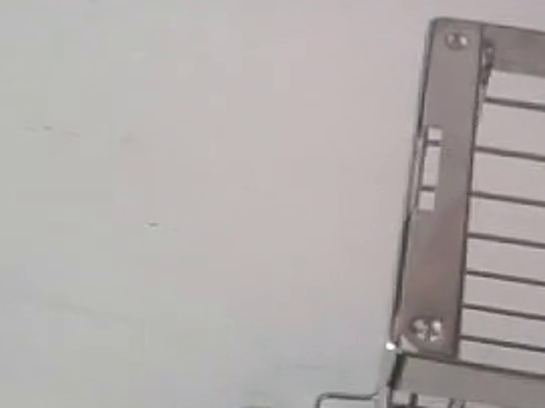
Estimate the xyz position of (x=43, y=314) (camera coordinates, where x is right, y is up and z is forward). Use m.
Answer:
(-0.102, -0.050, 0.457)

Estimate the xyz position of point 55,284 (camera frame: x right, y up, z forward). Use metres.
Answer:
(-0.099, -0.037, 0.469)

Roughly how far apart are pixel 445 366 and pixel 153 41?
0.432 metres

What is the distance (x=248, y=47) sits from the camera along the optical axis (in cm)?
58.9

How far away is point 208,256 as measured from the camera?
480 millimetres

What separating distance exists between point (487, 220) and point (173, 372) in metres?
0.178

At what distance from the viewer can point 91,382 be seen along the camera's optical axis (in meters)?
0.433

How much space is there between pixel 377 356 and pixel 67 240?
0.160m

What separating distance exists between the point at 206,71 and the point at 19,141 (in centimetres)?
11.1

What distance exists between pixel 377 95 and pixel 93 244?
0.599ft

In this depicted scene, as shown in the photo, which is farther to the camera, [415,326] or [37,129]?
[37,129]

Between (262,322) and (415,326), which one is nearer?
(415,326)

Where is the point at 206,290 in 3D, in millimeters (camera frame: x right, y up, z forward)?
(-31, -40, 466)

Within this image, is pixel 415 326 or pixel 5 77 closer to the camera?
pixel 415 326

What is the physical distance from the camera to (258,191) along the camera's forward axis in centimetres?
51.1

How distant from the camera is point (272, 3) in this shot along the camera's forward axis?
0.618 m

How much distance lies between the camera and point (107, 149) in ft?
1.737

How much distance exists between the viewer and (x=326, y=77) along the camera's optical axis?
1.877 ft

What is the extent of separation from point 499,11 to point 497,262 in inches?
8.34

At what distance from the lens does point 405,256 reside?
8.34 inches

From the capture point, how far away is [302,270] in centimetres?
47.5
